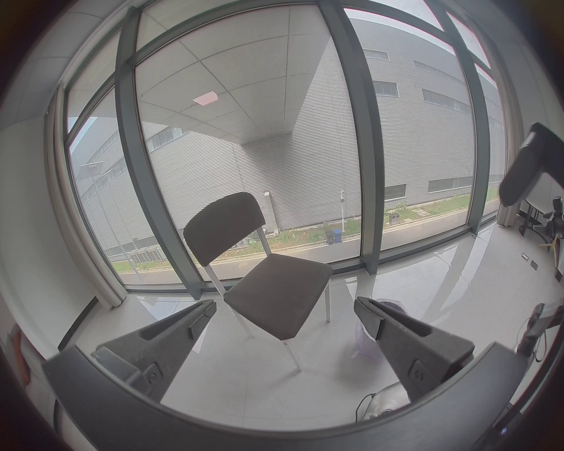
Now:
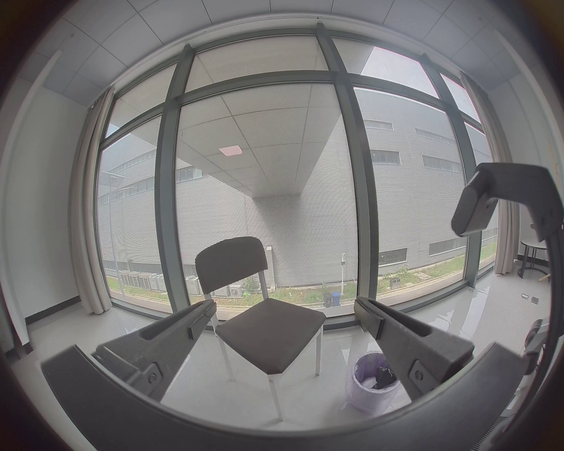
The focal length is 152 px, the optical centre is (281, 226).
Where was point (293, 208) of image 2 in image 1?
[284, 151]
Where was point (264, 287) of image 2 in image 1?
[265, 240]
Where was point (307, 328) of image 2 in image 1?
[315, 285]
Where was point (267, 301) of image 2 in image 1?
[271, 257]
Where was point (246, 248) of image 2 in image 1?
[238, 208]
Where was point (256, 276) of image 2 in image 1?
[255, 233]
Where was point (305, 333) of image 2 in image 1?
[313, 291]
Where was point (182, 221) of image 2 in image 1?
[166, 190]
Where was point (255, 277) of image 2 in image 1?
[254, 233]
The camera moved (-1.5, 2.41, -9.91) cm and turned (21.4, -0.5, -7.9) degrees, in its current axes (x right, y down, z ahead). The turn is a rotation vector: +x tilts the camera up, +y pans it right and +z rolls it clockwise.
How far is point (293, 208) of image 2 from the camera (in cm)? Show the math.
Match in image 1: (284, 151)
Lens distortion: small
With the camera's turn undone = (284, 151) rotated by (-21.4, 0.5, 7.9) degrees = (291, 214)
Parallax in y = 214 - 208 = 6 px, too small to triangulate
Depth ≈ 103.1 cm
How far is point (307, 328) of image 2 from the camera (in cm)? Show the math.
Match in image 1: (315, 285)
Lens distortion: too large to triangulate
Depth ≈ 52.8 cm
